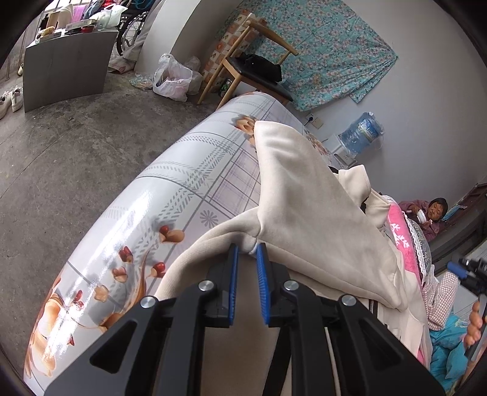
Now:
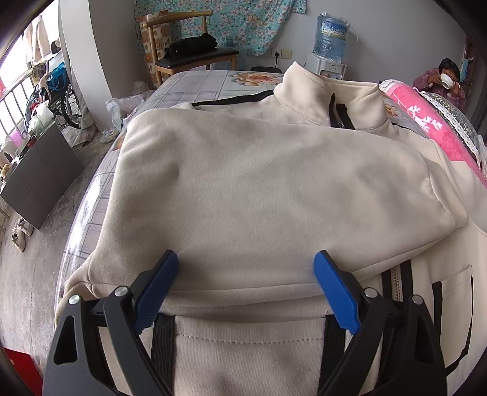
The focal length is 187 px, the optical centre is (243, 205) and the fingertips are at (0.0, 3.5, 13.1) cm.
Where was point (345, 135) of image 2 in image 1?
[369, 225]
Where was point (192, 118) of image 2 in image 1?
[315, 158]
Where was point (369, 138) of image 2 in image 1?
[377, 234]
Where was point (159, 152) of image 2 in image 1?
[295, 167]
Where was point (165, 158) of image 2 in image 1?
[298, 174]
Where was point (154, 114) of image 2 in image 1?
[294, 134]
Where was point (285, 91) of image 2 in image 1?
[347, 178]
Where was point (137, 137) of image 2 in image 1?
[281, 142]
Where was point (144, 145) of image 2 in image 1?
[288, 153]
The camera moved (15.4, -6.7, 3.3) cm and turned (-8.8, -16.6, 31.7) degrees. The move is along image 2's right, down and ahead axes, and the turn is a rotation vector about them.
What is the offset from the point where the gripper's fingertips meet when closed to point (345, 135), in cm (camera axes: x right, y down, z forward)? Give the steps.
In image 1: (369, 225)
Lens distortion: too large to triangulate
Depth by eye ≈ 16.3 cm
Right of the camera ≈ 10.6 cm
Down from the camera ≈ -7.2 cm
Offset = (right, down, depth) - fingertips = (10.6, -7.2, 16.3) - (0.0, 3.5, 13.1) = (10.6, -10.7, 3.2) cm
Is that point where the fingertips would close? no
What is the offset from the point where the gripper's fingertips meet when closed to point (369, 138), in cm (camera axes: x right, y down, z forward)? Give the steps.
In image 1: (377, 234)
Lens distortion: too large to triangulate
Depth by eye ≈ 16.2 cm
Right of the camera ≈ 13.7 cm
Down from the camera ≈ -7.3 cm
Offset = (right, down, depth) - fingertips = (13.7, -7.3, 16.2) - (0.0, 3.5, 13.1) = (13.7, -10.8, 3.1) cm
Is that point where the fingertips would close? no
